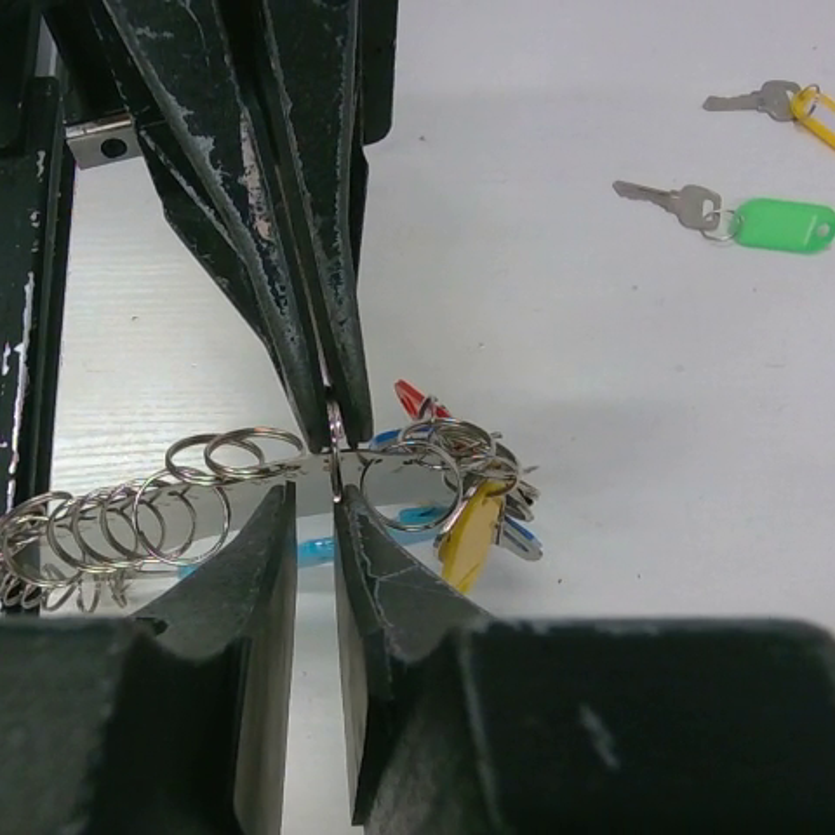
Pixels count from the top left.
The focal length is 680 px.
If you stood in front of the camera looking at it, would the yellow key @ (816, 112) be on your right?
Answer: no
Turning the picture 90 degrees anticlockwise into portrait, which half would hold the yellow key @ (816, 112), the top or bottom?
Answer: top
